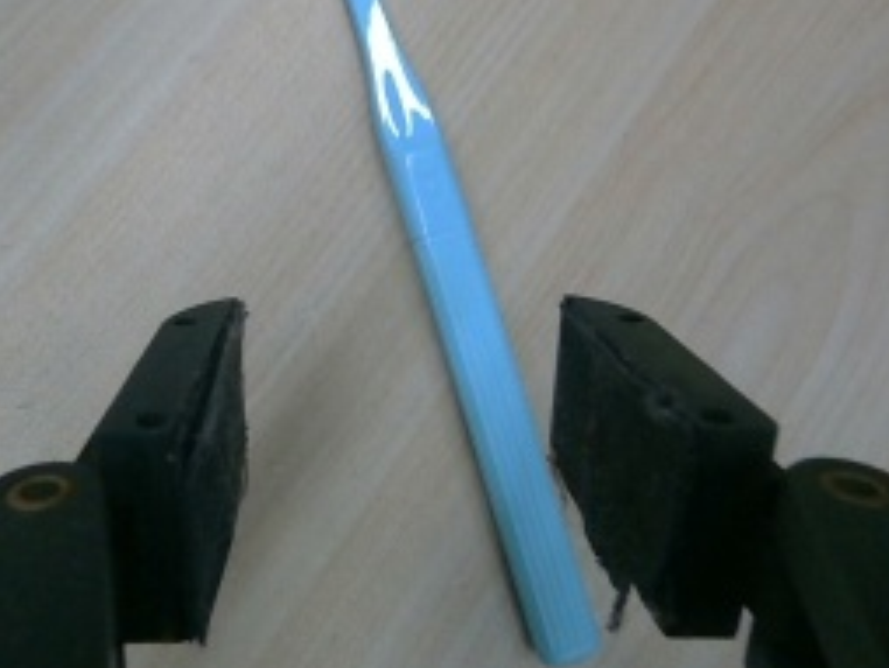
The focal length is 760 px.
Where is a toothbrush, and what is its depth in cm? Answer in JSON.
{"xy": [418, 159], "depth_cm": 15.4}
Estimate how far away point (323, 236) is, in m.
0.156
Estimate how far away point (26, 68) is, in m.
0.154
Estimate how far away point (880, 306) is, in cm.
16.8
